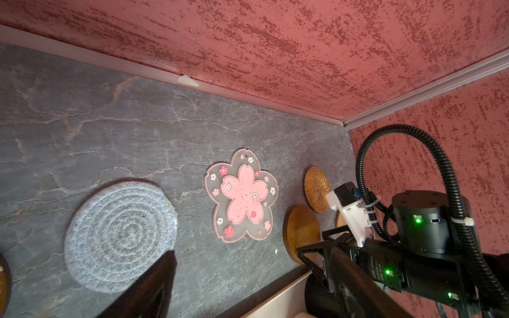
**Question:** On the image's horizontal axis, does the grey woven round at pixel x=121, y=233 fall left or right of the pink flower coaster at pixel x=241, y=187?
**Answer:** left

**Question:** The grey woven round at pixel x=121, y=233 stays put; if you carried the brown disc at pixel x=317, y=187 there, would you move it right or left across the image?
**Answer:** left

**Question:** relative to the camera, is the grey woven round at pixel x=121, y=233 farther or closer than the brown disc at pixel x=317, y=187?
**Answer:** closer

